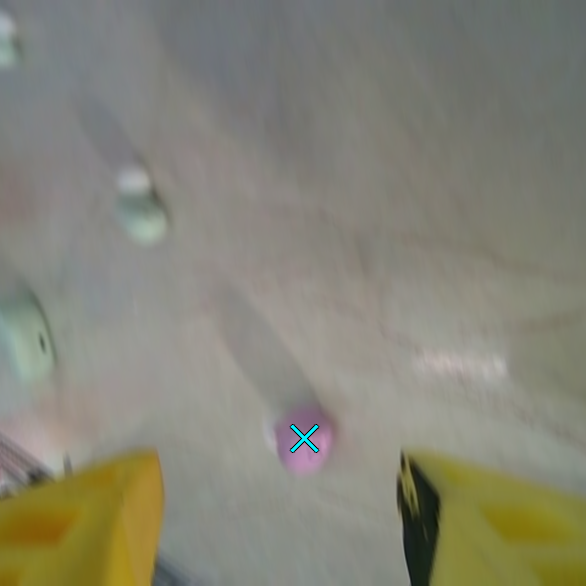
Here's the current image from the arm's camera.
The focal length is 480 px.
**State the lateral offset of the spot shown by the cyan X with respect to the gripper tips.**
right by 8mm

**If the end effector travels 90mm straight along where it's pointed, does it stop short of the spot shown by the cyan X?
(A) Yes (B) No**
(B)

